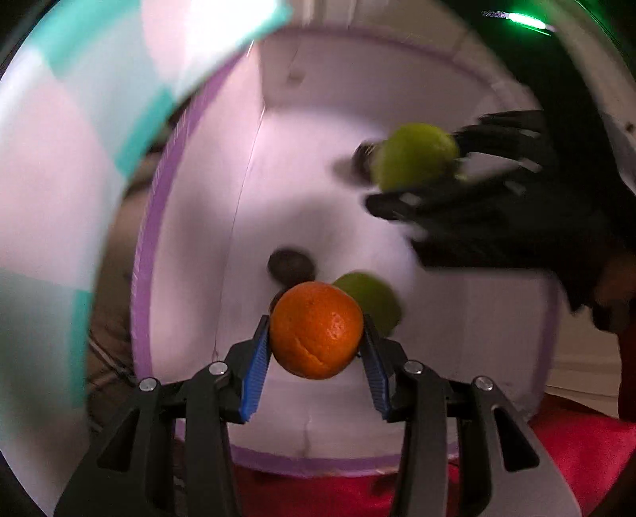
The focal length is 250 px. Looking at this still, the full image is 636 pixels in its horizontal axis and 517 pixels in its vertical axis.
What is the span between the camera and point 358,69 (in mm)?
190

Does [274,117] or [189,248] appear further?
[274,117]

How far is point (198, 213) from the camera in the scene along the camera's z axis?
5.87 inches

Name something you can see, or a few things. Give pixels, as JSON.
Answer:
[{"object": "red cloth", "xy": [576, 449]}]

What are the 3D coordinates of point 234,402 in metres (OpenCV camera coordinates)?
(-0.026, 0.044, 0.064)

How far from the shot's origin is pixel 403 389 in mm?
69

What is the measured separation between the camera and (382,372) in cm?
7.5

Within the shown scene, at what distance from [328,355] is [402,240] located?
6.43 inches

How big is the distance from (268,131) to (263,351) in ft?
0.760

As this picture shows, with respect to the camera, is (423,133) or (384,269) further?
(384,269)

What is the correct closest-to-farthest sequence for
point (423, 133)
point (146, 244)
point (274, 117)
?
point (146, 244)
point (423, 133)
point (274, 117)

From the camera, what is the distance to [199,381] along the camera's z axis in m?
0.067

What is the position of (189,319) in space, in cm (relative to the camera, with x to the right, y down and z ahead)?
(-8.7, 3.9, 14.6)

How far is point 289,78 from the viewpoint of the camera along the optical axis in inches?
7.95

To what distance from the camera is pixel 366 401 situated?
7.27 inches

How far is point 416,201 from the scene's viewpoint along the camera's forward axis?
0.083 metres

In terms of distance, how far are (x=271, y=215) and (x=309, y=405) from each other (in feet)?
0.553
